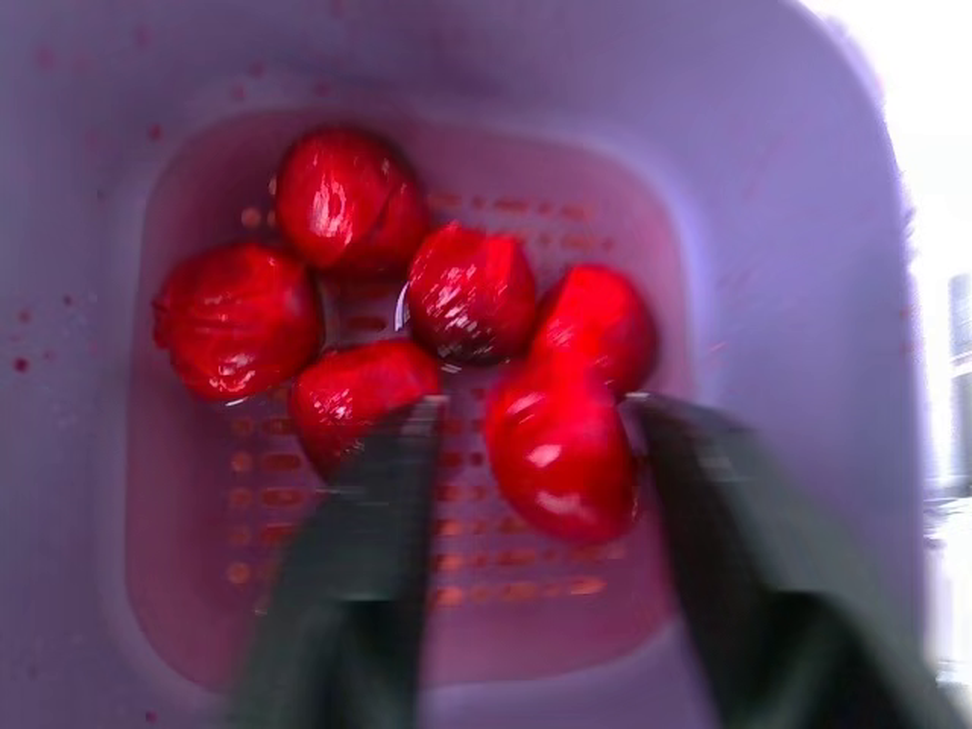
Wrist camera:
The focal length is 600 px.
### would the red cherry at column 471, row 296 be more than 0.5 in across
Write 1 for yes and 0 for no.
1

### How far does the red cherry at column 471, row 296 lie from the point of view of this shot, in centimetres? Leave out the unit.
11.4

